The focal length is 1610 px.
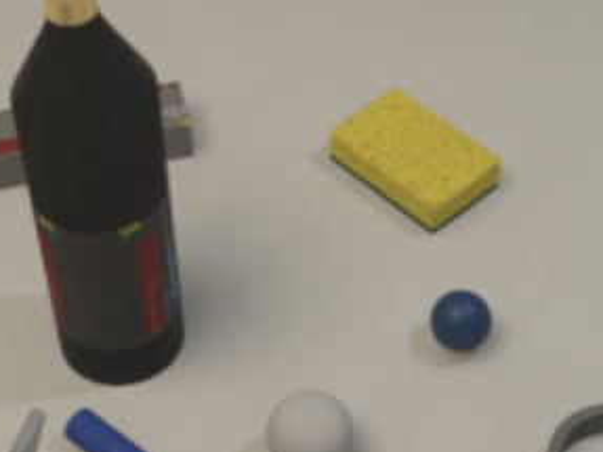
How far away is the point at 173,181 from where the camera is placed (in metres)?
1.222

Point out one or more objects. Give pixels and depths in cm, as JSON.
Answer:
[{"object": "sponge", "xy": [414, 160], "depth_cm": 119.2}, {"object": "ball", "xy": [309, 434], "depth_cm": 100.2}]

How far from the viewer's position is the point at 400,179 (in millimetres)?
1179

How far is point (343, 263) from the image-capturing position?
116.5 centimetres

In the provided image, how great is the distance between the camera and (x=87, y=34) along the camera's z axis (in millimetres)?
901
